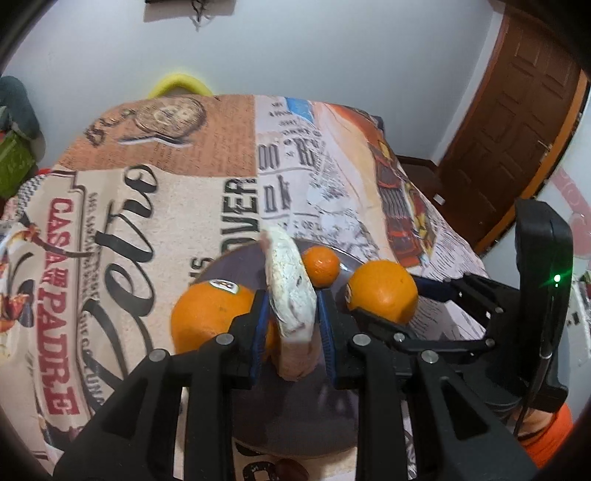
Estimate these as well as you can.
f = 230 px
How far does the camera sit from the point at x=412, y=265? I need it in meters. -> Looks like 0.247 m.
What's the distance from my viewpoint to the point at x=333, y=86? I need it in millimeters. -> That's 1059 mm.
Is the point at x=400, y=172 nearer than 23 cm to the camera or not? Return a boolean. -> False
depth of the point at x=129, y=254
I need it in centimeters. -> I'd say 17.4 cm.
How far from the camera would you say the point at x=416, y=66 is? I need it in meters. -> Maybe 1.010 m.
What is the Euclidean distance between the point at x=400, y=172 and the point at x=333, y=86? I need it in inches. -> 38.3 in or so.
